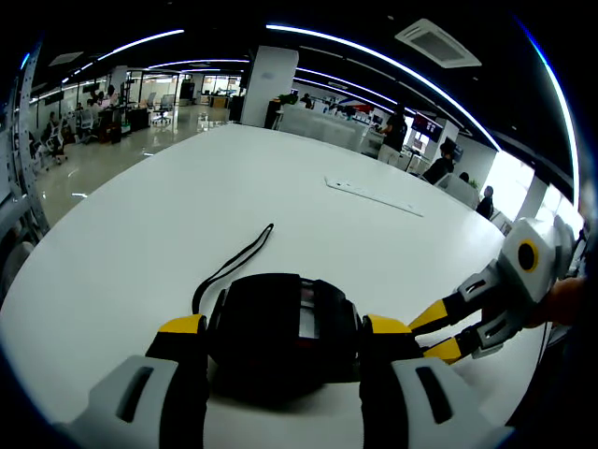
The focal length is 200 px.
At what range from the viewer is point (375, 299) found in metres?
0.201

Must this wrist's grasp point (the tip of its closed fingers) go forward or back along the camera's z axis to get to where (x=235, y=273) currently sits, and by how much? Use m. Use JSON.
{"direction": "forward", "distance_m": 0.074}

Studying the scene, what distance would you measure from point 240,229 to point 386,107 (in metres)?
6.676

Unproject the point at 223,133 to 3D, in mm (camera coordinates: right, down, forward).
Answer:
(-269, -365, 675)

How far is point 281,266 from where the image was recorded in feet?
0.698

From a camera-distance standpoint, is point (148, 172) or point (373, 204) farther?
point (373, 204)

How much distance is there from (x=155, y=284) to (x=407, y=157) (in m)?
3.810

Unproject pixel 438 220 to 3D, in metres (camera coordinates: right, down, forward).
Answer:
(0.451, -0.021, 0.487)

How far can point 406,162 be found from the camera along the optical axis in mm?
3044

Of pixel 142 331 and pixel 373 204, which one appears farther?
pixel 373 204

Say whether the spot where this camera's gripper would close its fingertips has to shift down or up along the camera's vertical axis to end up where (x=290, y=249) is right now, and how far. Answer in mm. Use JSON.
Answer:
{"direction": "up", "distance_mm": 31}

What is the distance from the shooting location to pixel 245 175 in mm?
382

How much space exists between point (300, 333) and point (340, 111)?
599.7 centimetres

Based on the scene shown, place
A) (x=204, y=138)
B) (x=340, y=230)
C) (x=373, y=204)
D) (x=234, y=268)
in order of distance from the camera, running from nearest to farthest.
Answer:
(x=234, y=268) → (x=340, y=230) → (x=373, y=204) → (x=204, y=138)

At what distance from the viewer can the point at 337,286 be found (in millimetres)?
207

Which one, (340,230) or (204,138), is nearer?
(340,230)

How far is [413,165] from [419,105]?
10.406ft

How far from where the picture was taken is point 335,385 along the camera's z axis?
0.117 meters

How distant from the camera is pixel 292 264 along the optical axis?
220 millimetres

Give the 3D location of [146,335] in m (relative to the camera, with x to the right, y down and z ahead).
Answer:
(-0.119, 0.088, 0.108)

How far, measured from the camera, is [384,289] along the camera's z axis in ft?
0.712

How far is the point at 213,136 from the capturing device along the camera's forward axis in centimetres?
61.1

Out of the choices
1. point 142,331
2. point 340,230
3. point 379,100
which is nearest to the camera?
point 142,331

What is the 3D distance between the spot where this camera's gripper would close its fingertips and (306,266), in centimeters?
10.7

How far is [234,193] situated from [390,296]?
27.9cm

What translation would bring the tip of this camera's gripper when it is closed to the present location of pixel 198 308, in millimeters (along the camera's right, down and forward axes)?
(-81, 8, 23)

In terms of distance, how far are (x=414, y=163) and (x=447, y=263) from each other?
12.869ft
